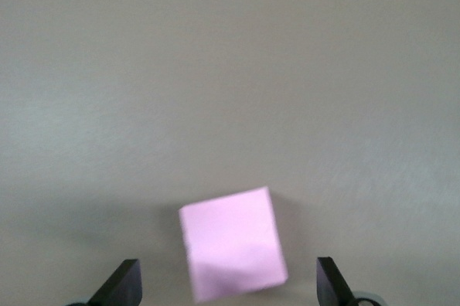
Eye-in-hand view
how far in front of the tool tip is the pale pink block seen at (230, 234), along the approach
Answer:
35 mm.
